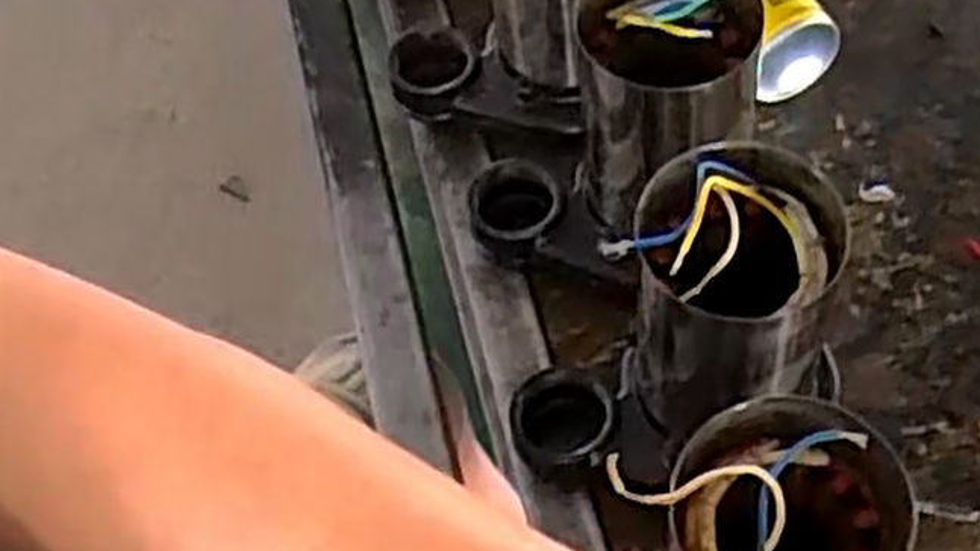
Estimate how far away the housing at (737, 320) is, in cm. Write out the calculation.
Edge pixels: (670, 162), (670, 460)
Physical span: about 14.3 cm
Apparent span = 460 - 162 = 298 px
Focal length: about 1200 px
Depth = focal length * physical span / apparent span = 1200 * 14.3 / 298 = 57.6 cm
